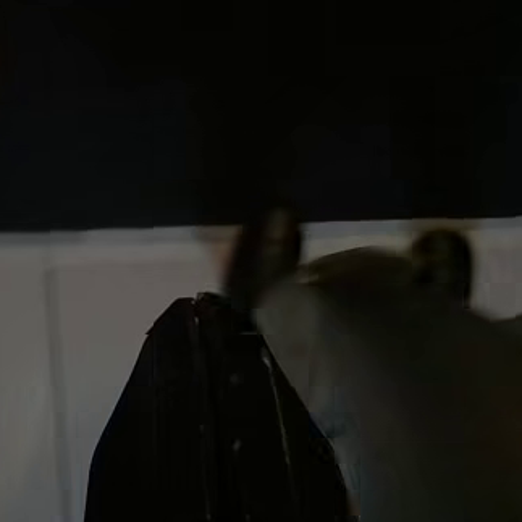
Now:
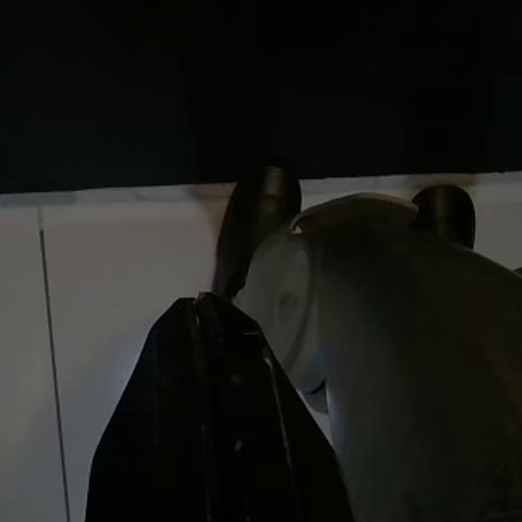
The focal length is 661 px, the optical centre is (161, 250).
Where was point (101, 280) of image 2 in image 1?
[106, 319]
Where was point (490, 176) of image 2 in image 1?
[490, 221]
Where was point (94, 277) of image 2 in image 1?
[100, 316]
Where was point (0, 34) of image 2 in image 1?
[14, 79]
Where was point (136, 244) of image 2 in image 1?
[142, 284]
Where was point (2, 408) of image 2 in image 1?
[6, 445]
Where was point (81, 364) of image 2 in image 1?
[86, 402]
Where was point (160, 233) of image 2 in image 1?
[166, 273]
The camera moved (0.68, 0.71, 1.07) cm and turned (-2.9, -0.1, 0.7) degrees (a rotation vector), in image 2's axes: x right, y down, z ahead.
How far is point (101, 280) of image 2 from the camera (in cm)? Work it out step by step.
In image 1: (106, 319)
Lens distortion: small
Without the rotation = (106, 319) rotated by (2.9, 0.1, -0.7) degrees = (108, 286)
Disparity in x = 108 - 101 = 7 px, too small to triangulate
Depth by eye ≈ 68.0 cm
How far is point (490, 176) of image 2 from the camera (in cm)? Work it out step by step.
In image 1: (490, 221)
Lens distortion: small
Without the rotation = (490, 221) rotated by (2.9, 0.1, -0.7) degrees = (492, 183)
Disparity in y = 183 - 176 = 7 px, too small to triangulate
Depth by eye ≈ 66.4 cm
